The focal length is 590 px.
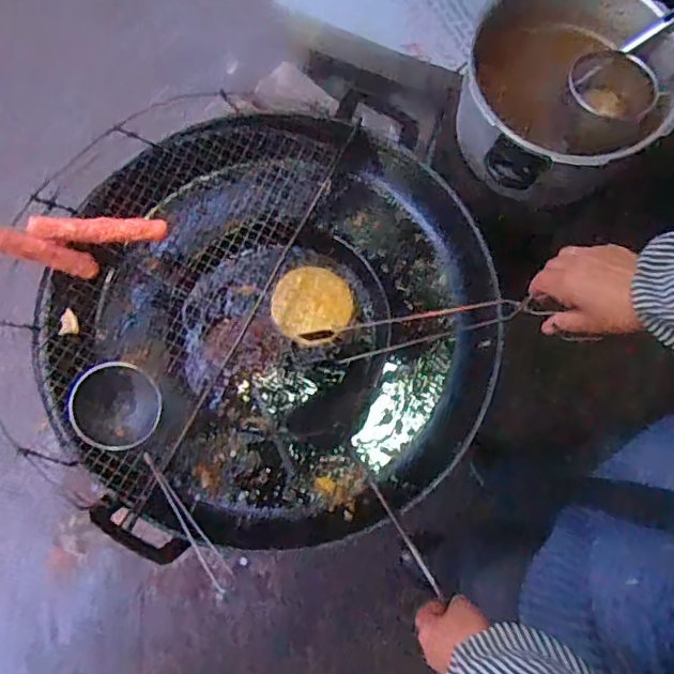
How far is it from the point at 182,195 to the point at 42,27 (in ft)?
3.388

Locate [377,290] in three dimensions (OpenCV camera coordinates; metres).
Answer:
(0.055, -0.063, 0.809)

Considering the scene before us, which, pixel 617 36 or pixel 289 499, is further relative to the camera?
pixel 617 36

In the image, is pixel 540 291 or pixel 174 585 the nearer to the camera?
pixel 540 291

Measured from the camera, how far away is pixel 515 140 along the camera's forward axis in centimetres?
74.1

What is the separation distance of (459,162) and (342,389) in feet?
1.321

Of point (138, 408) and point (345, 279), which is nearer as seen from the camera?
point (138, 408)

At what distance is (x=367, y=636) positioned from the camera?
4.239 ft

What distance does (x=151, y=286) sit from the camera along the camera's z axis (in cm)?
78.0

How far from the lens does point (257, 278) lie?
32.24 inches

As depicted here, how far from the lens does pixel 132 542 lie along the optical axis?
2.154 ft

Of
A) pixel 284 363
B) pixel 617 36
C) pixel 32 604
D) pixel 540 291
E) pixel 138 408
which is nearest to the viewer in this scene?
pixel 540 291

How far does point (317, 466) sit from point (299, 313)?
203mm

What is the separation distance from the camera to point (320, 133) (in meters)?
0.789

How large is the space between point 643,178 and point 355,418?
53.3 centimetres

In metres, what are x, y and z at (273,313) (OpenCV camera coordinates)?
(-0.086, -0.031, 0.800)

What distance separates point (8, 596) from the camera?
46.50 inches

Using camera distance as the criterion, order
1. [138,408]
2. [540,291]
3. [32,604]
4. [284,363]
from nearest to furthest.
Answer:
1. [540,291]
2. [138,408]
3. [284,363]
4. [32,604]

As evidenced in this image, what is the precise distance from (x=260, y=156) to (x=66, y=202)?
0.838 ft

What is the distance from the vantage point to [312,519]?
0.716 meters

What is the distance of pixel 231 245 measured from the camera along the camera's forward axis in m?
0.811

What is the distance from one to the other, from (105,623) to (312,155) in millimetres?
1008

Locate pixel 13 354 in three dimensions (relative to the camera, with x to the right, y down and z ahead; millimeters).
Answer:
(-683, 37, 1253)
